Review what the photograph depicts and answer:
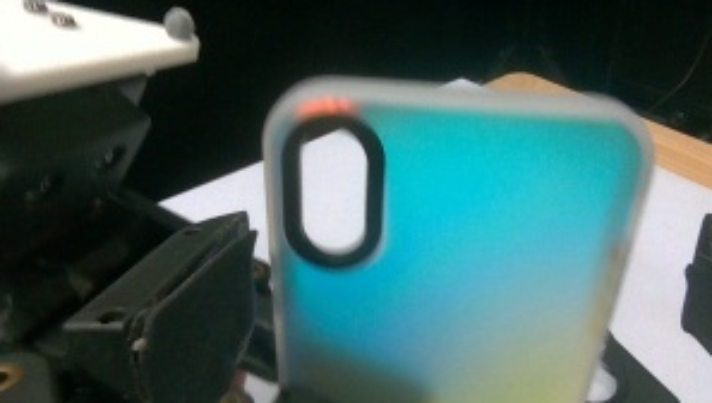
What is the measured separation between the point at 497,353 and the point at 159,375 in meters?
0.071

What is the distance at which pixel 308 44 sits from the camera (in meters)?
1.149

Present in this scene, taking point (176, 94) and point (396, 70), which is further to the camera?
point (396, 70)

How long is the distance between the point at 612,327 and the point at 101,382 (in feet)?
1.009

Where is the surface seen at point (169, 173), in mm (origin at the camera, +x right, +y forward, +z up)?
(-364, 1080, 54)

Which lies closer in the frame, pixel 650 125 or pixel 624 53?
pixel 650 125

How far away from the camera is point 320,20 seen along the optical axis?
3.760 feet

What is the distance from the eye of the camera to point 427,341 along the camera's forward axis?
0.367ft

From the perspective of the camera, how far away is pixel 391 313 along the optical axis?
0.111 metres

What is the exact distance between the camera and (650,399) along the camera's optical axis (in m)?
0.251

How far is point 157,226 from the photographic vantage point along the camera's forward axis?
0.155 metres

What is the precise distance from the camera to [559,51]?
4.842ft

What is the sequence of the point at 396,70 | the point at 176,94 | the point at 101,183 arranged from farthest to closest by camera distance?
the point at 396,70, the point at 176,94, the point at 101,183

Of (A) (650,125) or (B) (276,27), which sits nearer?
(A) (650,125)

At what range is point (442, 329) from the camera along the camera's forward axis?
0.361ft

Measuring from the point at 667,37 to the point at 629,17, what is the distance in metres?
0.112

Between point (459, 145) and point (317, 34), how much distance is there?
1.121 metres

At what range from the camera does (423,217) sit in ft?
0.332

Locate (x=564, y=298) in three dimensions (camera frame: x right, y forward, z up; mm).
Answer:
(43, 102, -20)

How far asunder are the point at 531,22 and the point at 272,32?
31.27 inches

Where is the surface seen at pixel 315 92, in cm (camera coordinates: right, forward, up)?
(-0.7, 9.6, 2.0)

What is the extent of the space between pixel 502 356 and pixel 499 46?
1588mm

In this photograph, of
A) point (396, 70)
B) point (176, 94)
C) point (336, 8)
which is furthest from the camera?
point (396, 70)
